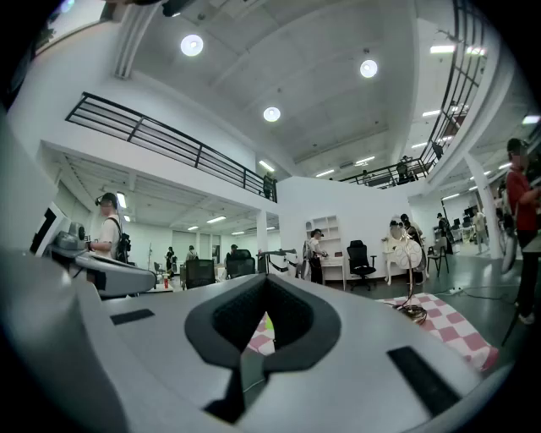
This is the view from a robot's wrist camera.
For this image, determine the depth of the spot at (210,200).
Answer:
About 3.28 m
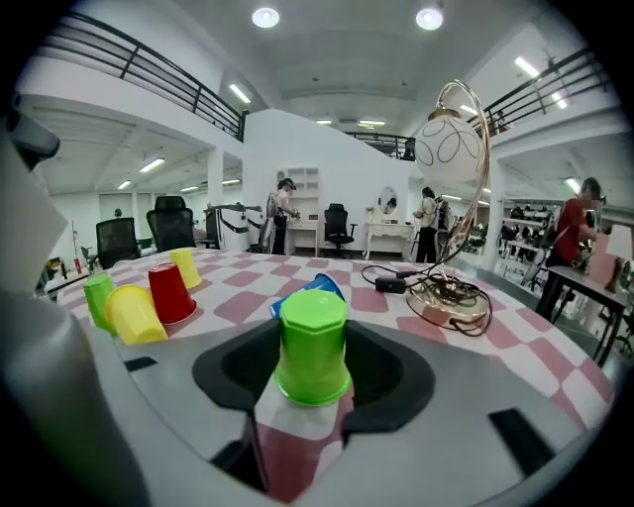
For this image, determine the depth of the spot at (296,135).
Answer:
About 2.95 m
